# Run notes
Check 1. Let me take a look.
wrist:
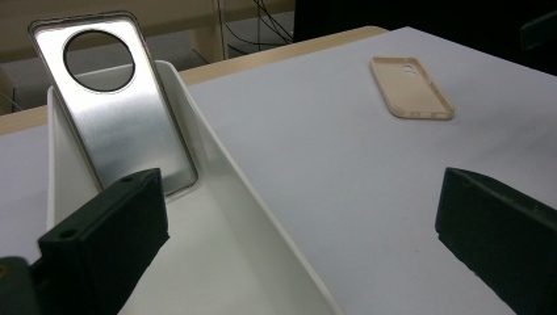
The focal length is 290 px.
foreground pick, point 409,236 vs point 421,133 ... Point 409,236
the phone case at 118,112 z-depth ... 0.245 metres
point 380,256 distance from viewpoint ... 0.224 metres
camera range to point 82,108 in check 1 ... 0.232 metres
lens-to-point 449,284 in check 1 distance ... 0.209 metres
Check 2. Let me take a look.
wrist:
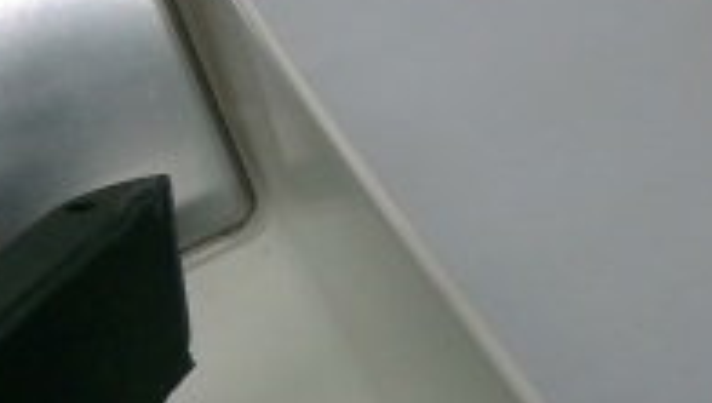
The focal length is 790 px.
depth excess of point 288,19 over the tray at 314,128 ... 0.198 metres
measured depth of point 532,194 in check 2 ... 0.279 metres
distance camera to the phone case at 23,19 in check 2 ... 0.254 metres
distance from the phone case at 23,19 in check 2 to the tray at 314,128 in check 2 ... 0.128 metres
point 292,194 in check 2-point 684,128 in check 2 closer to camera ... Point 292,194 in check 2
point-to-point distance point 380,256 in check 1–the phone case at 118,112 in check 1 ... 0.248 metres
